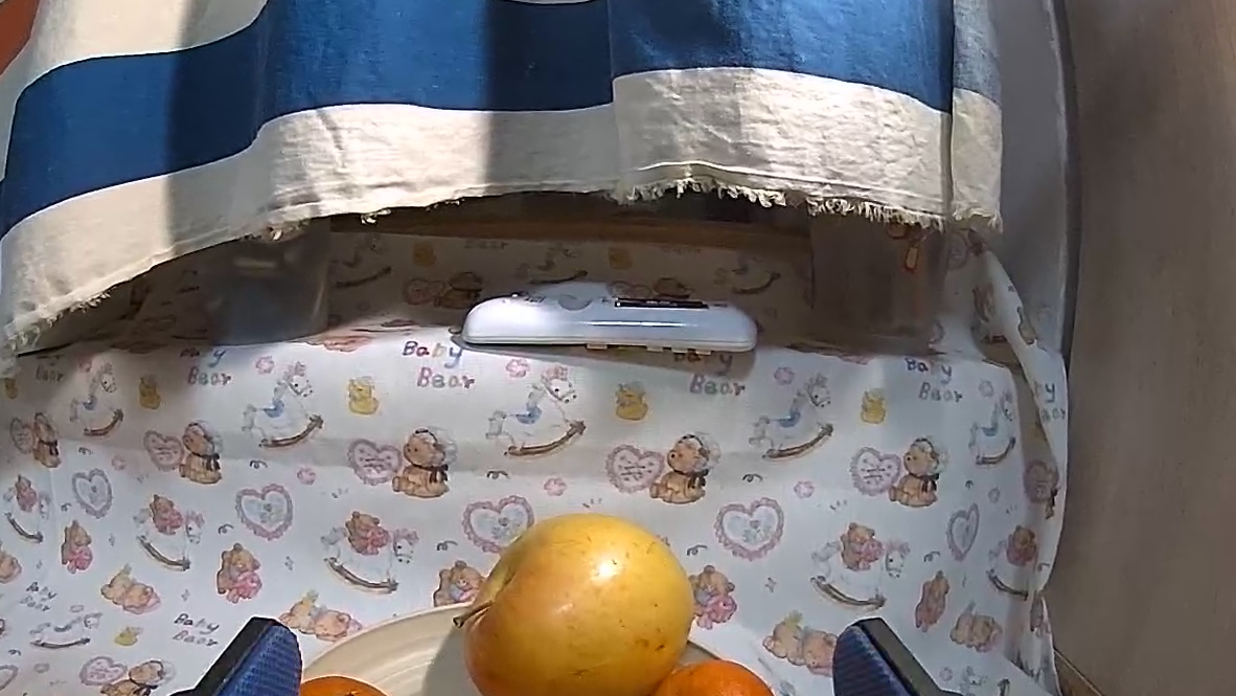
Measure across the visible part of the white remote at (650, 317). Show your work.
Actual span ≈ 13.5 cm
Edges: (468, 313), (753, 320)
Apparent span = √((753 - 468)² + (320 - 313)²) = 285 px
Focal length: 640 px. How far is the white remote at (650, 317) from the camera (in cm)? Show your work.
Depth = focal length × actual span / apparent span = 640 × 13.5 / 285 = 30.3 cm
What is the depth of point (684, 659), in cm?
26.2
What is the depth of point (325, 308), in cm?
34.8
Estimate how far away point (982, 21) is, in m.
0.19
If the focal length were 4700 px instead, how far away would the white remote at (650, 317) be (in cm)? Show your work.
Depth = focal length × actual span / apparent span = 4700 × 13.5 / 285 = 222.6 cm
